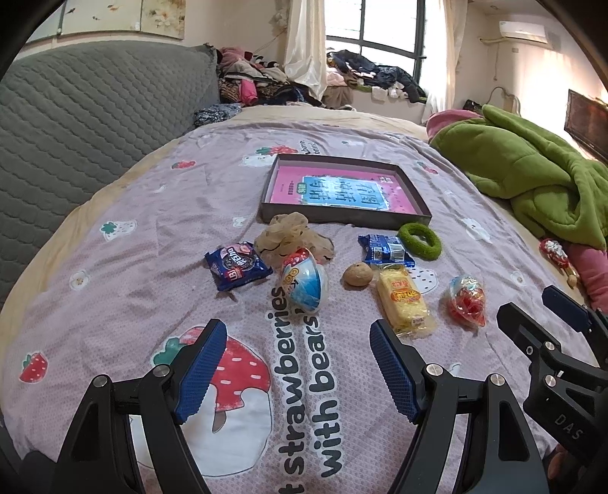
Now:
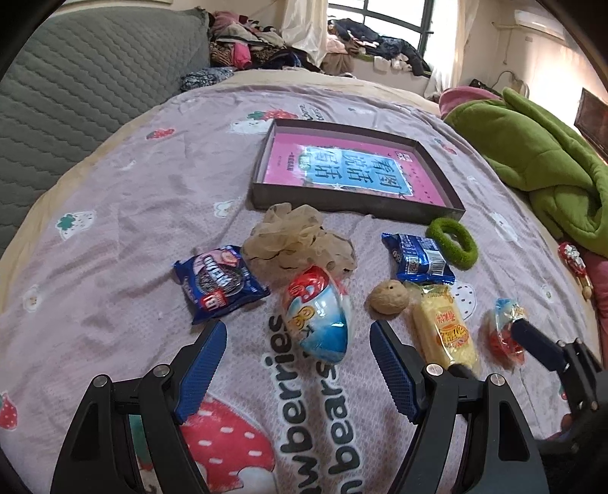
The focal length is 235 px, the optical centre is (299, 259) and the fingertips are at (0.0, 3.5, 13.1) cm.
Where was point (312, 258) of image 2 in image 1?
[300, 246]
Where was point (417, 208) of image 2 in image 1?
[390, 217]
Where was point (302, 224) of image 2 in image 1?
[294, 223]
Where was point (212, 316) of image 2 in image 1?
[232, 285]
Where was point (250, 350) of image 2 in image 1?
[257, 309]
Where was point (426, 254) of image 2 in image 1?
[389, 246]
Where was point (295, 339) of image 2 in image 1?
[288, 295]
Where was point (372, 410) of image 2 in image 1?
[343, 345]
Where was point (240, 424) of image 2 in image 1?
[247, 355]
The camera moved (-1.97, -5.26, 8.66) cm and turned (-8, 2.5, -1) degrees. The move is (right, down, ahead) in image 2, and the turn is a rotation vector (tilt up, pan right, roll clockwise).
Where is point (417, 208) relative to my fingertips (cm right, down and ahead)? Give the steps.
Match in image 1: (390, 217)
Lens distortion: too large to triangulate
Estimated depth ≈ 27.1 cm
Right of the camera ≈ 15.2 cm
Down from the camera ≈ -6.7 cm
From the fingertips = (right, down, depth) - fingertips = (15.2, -6.7, 27.1) - (0.0, 3.5, 13.1) = (15.2, -10.2, 14.0) cm
Between the fingers? no
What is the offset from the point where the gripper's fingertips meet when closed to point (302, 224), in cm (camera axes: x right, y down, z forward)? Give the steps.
Match in image 1: (294, 223)
Lens distortion: small
Corrected for the turn = (294, 223) rotated by (8, -2.5, 1) degrees = (284, 188)
Shift in y = 188 - 224 = -36 px
Pixels from centre = 188 - 259 = -71 px
Depth = (focal length · move down - pixels from centre · move ahead) / shift = (235 · (-5.26) - (-71) · 8.66) / (-36) = (-1236.1 - (-614.86)) / (-36) = -621.24 / (-36) = 17.3 cm
Right of the camera = (x - centre x) · depth / focal length = (302 - 299) · 17.3 / 235 = 0.2 cm
Down from the camera = (y - centre y) · depth / focal length = (224 - 259) · 17.3 / 235 = -2.6 cm
From the fingertips = (right, down, depth) - fingertips = (0.2, -2.6, 17.3) - (0.0, 3.5, 13.1) = (0.2, -6.1, 4.2) cm
Between the fingers? no
